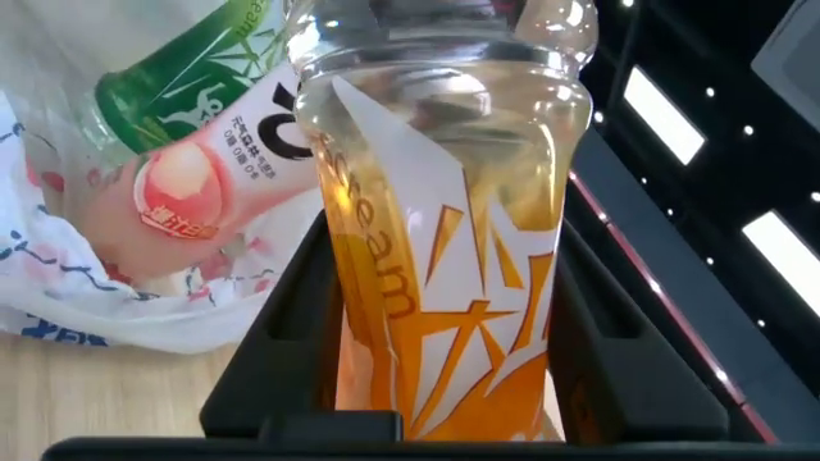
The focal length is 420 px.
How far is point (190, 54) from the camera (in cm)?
25.6
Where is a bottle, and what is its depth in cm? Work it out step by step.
Position in the image: (169, 209)
Endpoints: (180, 140), (236, 232)
Apparent size = sqrt((236 - 180)**2 + (232 - 140)**2) = 108 px
Physical size ~ 5.9 cm
Distance = focal length * physical size / apparent size = 420 * 5.9 / 108 = 22.9 cm
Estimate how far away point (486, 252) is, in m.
0.080
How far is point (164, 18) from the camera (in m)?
0.305
